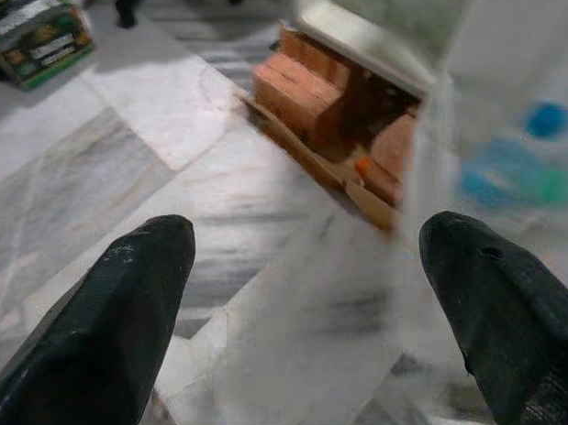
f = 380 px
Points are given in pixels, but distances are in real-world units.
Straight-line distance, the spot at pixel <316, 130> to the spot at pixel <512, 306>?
approximately 80 cm
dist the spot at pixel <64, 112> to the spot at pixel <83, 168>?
approximately 20 cm
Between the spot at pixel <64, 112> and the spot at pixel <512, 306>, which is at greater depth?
the spot at pixel <64, 112>
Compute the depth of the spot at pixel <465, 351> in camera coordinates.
approximately 8 cm
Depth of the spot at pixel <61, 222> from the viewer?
approximately 85 cm
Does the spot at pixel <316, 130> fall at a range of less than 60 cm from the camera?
no
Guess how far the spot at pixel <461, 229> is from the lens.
approximately 9 cm
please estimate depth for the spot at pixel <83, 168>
approximately 91 cm
